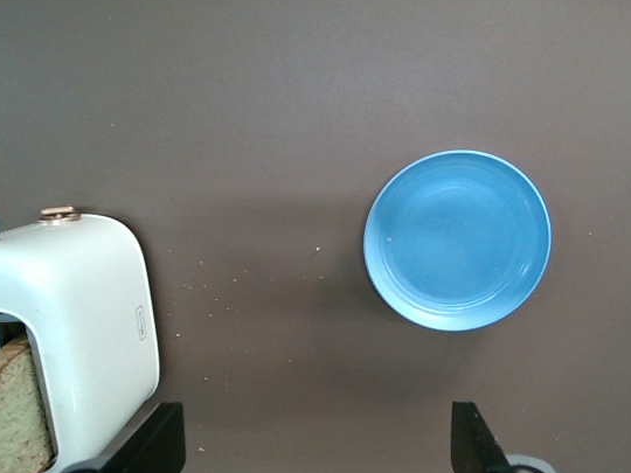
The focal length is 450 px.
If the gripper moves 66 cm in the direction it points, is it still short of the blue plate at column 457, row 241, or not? no
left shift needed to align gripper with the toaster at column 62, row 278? yes
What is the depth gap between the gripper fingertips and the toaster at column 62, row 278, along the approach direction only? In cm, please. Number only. 21.2
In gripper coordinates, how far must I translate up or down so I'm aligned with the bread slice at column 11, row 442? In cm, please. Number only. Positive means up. -11.9
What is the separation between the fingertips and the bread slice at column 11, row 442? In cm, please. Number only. 34.5
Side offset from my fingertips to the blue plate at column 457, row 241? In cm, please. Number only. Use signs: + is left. -13.0
